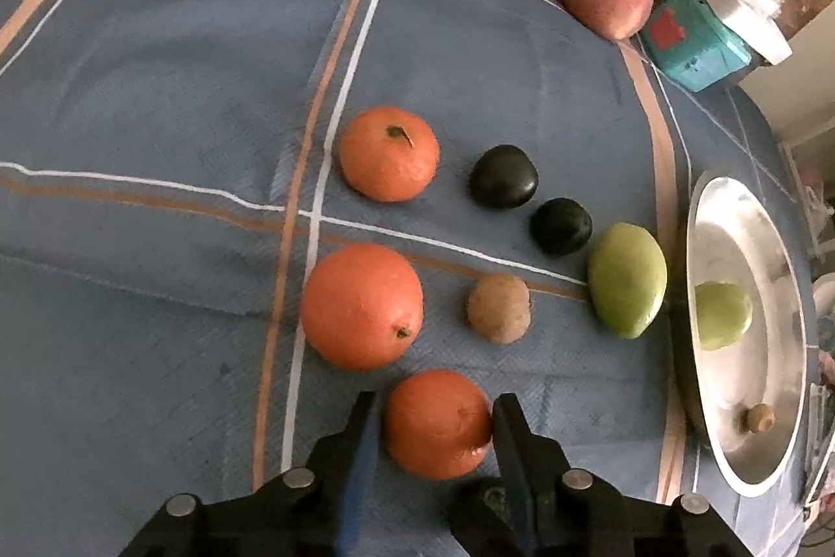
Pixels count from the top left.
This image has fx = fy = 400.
Question: Which way do you tap the large green fruit seen at [625, 264], left or right in this view, to close the gap between it and the small brown fruit seen at [499, 299]?
Answer: left

Question: If this photo were mirrored horizontally, would the large green fruit seen at [625, 264] appear to the right or left of the small brown fruit seen at [499, 299]?
Answer: left

Question: If the hand sits mid-frame, which side of it, left or right, has more room to spare because of the steel plate seen at [734, 243]?
Answer: left

